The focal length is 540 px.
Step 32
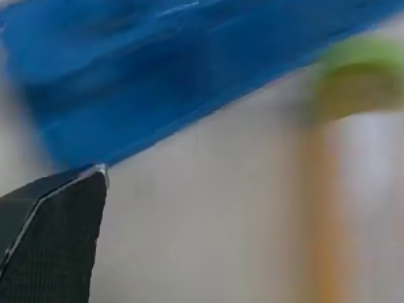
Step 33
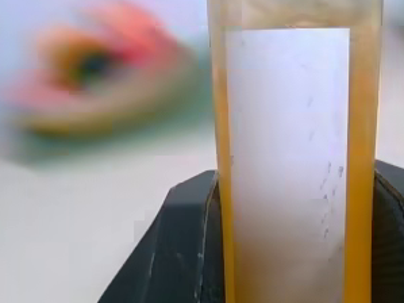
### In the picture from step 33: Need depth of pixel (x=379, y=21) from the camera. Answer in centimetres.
7.8 cm

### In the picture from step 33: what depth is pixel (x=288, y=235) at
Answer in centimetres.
7.9 cm

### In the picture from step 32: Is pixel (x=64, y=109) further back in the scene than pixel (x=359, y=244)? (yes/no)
yes

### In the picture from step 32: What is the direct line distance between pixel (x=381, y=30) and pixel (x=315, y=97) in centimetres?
4.5 cm

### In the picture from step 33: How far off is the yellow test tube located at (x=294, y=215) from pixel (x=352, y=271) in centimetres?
1.4 cm

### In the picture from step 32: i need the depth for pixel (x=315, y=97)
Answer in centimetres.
18.6 cm

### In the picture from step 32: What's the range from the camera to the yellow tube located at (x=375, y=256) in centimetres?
14.6 cm

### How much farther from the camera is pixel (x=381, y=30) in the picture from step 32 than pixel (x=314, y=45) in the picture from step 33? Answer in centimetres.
13.0 cm

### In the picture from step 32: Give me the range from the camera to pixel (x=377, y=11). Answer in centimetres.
20.9 cm

